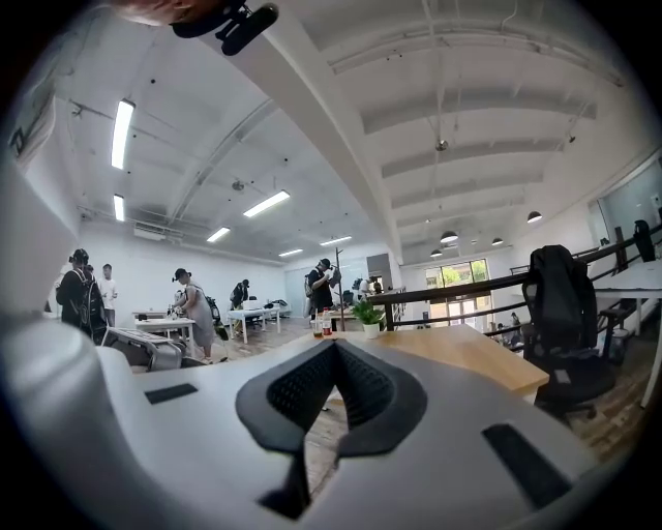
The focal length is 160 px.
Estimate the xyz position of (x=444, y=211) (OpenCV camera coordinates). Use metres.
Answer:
(3.718, -1.769, 4.549)

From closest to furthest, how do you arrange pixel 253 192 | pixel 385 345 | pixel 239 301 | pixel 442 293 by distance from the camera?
1. pixel 385 345
2. pixel 442 293
3. pixel 253 192
4. pixel 239 301

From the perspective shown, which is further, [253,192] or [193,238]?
[193,238]

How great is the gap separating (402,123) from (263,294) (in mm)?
7149

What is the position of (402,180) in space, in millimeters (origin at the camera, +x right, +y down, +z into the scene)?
(1686, -2061, 3439)

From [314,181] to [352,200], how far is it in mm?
1330

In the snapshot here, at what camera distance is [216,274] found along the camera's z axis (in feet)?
16.751

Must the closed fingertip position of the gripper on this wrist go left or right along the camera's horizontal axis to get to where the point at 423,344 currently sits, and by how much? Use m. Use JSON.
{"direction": "right", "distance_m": 0.464}

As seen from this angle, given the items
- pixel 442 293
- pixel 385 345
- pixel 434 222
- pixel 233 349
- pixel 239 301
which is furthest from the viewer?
pixel 434 222

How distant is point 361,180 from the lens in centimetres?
141.0

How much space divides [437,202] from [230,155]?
531.4 centimetres

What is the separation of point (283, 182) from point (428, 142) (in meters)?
3.160

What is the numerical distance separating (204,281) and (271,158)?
4.891 metres

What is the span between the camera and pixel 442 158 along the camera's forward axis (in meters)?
2.609

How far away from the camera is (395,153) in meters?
2.652

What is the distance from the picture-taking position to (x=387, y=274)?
18.578 feet

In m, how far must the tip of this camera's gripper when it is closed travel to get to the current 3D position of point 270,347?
3.522

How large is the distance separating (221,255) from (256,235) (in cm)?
158.5

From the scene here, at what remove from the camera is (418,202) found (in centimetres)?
402.1

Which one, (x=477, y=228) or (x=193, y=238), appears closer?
(x=193, y=238)

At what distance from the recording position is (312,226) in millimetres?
5709

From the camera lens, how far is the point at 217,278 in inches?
200.99

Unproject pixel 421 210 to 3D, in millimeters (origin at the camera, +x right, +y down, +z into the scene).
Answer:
(2819, -1727, 4576)

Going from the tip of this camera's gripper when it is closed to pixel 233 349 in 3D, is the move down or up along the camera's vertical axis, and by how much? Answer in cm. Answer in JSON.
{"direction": "down", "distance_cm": 171.8}

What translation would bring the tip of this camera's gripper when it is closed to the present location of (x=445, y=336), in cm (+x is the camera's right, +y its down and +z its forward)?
(62.7, 35.9, 61.8)

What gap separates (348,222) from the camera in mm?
5596

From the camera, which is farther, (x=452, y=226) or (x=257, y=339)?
(x=452, y=226)
